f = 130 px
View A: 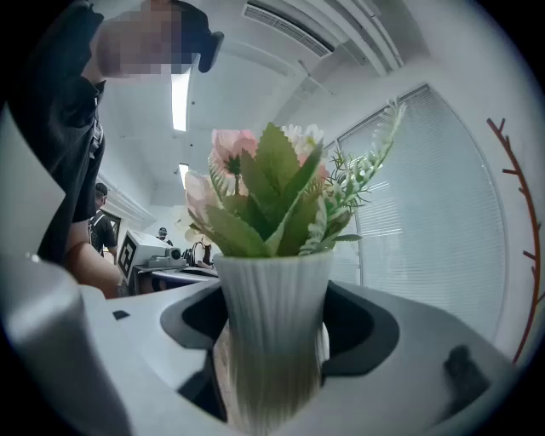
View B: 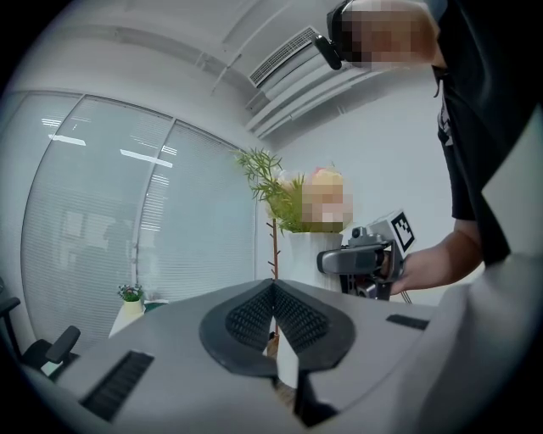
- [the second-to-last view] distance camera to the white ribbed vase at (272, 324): 6.8 centimetres
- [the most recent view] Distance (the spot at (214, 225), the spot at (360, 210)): 132.9 centimetres
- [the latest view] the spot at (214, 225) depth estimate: 112.5 centimetres
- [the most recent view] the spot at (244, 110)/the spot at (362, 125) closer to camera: The spot at (362, 125)
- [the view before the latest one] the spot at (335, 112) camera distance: 124.7 centimetres
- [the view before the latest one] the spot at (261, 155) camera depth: 7.6 centimetres
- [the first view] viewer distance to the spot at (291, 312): 6.9 centimetres
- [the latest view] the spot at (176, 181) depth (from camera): 92.9 centimetres
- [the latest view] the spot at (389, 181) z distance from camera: 85.4 centimetres
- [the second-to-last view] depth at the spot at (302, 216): 8.1 centimetres
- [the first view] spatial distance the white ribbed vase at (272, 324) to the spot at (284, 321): 0.8 centimetres
